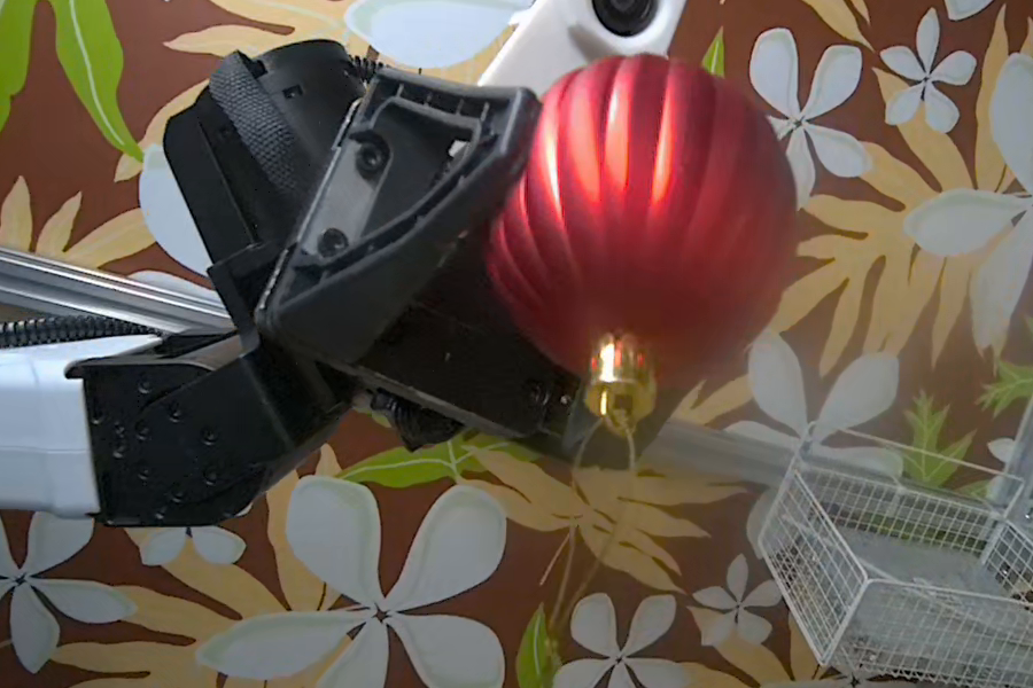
[request] Determine whether the ribbed red bauble is wider than 0.025 meters. Write 1 for yes and 0 for no.
[reply] 1
[request] What distance separates the ribbed red bauble from the camera, in metres? A rough figure will do. Leave out the unit.
[reply] 0.12
